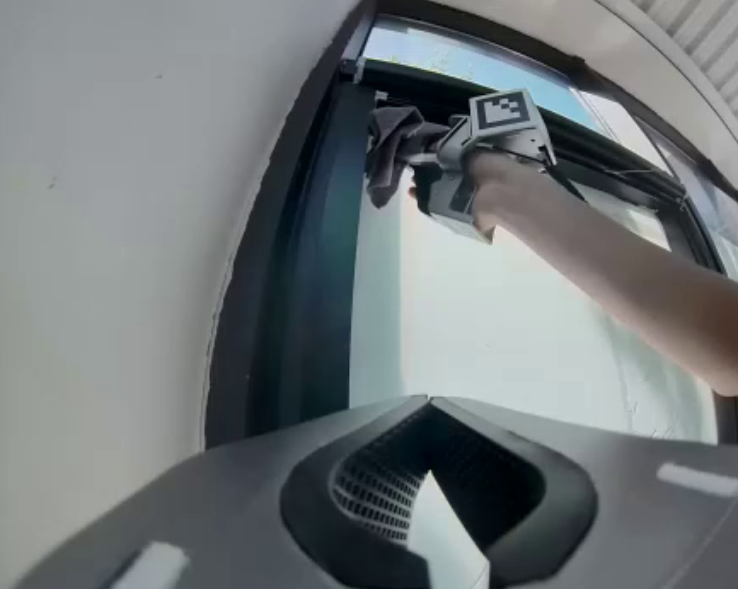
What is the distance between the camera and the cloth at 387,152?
The cloth at 387,152 sits about 28.0 centimeters away.
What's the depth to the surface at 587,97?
That's 64.5 centimeters.
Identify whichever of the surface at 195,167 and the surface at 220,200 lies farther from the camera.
the surface at 220,200
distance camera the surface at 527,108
17.9 centimeters, roughly.
